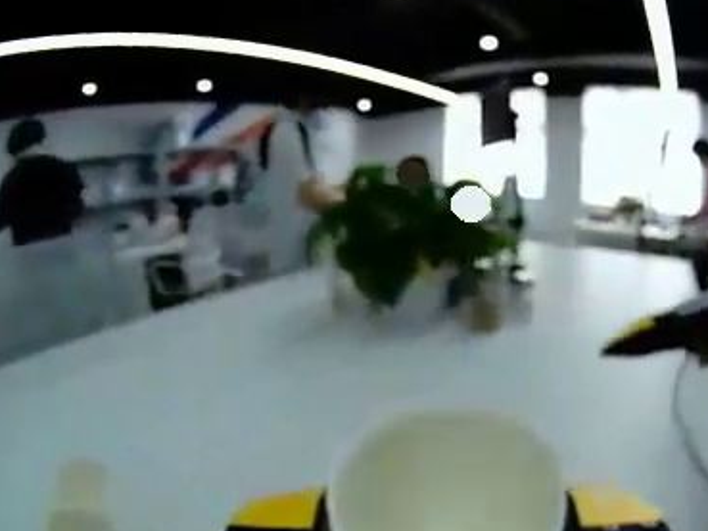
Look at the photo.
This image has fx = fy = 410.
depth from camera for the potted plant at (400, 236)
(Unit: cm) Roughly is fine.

68 cm from the camera.

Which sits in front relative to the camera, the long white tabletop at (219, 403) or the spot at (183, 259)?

It looks like the long white tabletop at (219, 403) is nearer.

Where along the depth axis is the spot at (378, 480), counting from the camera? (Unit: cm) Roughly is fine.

It's 10 cm away.

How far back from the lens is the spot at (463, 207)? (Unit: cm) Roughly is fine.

That's 71 cm.

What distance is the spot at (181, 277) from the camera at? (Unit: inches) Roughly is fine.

Around 100 in.

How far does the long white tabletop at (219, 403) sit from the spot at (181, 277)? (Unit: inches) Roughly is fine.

I get 89 in.

